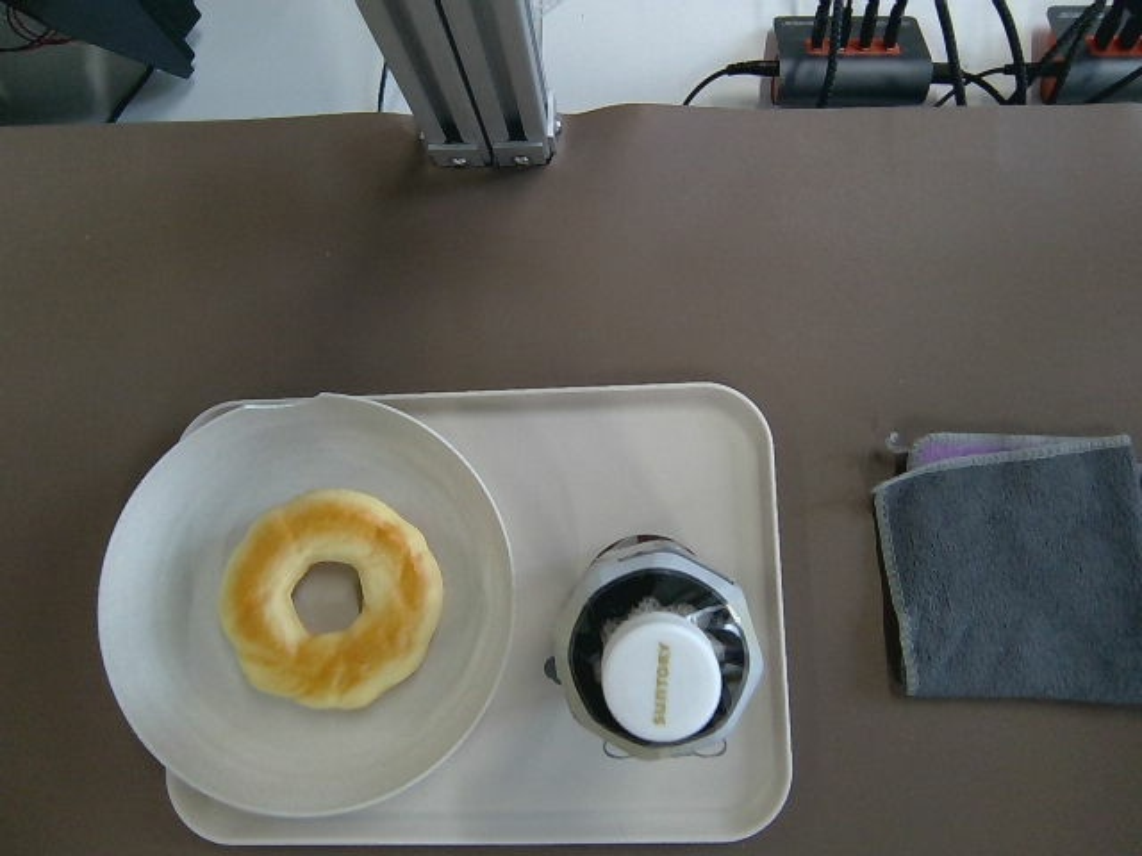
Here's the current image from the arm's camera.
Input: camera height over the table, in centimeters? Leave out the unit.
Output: 42.3
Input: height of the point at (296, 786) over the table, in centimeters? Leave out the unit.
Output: 2.2
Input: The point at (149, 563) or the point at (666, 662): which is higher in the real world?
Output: point at (666, 662)
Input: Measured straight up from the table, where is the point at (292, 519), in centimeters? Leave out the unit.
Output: 3.9
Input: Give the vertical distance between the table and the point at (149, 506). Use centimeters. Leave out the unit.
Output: 3.3
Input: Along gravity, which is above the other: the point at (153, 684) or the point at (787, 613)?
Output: point at (153, 684)
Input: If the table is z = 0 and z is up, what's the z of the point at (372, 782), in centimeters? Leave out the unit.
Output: 2.2
